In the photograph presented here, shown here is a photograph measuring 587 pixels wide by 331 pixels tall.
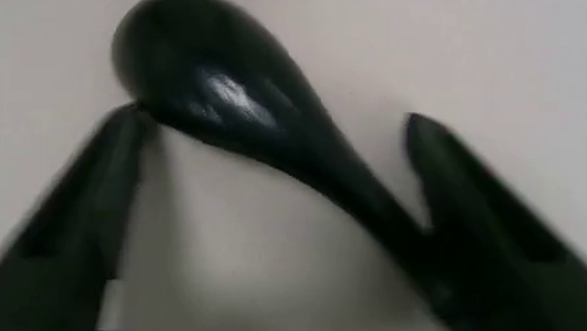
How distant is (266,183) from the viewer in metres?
0.147

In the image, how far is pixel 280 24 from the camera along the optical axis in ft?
0.530

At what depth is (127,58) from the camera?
0.121 meters

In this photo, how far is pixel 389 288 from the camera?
5.89 inches

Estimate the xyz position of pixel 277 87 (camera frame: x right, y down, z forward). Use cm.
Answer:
(-0.4, -2.1, 11.7)

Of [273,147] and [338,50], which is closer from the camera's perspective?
[273,147]

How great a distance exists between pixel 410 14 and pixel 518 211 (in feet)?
0.350

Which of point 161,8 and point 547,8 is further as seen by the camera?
point 547,8

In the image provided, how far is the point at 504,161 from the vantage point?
170 mm

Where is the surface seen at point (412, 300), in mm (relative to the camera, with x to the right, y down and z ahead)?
(38, 43, 150)

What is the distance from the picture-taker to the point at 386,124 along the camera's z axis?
0.533 ft

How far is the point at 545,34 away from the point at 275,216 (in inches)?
5.31

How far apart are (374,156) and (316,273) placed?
45mm

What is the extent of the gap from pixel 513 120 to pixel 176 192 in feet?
0.419

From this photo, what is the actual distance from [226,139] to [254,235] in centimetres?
3.9

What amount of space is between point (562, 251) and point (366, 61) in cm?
10.0

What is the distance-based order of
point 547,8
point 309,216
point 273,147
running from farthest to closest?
point 547,8 → point 309,216 → point 273,147

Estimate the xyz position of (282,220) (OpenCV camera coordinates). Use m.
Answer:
(-0.004, 0.018, 0.147)

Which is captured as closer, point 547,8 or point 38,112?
point 38,112

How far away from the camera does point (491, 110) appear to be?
0.570 ft

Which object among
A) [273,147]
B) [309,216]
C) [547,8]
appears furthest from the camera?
[547,8]

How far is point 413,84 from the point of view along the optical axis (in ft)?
0.553

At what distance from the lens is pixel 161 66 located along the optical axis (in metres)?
0.117
